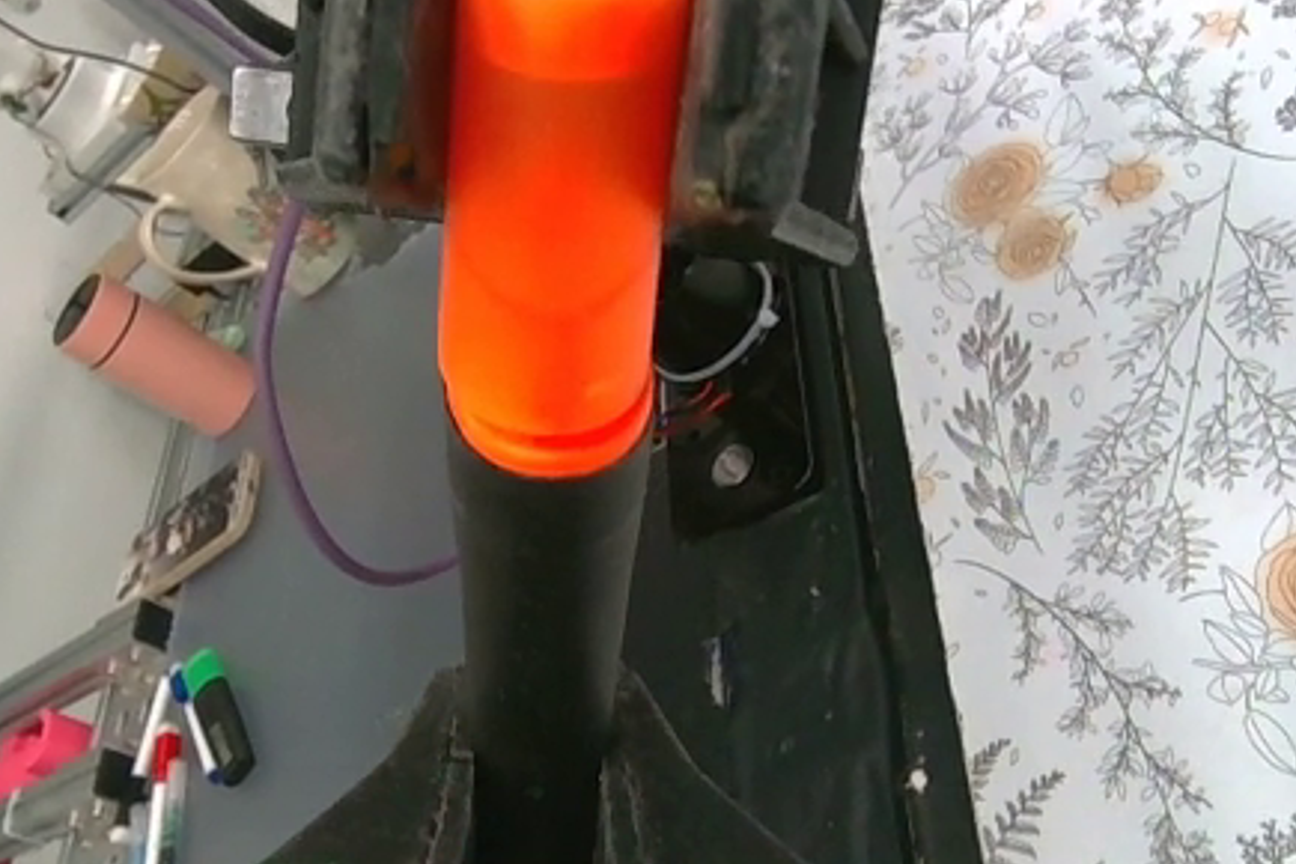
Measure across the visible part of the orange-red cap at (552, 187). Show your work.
Real size ≈ 1.6 cm
Opposite edges: (447, 181), (667, 194)
Apparent size = √((667 - 447)² + (194 - 181)²) = 220 px
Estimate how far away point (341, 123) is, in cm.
7.4
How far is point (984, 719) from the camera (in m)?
0.37
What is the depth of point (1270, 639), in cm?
32.0
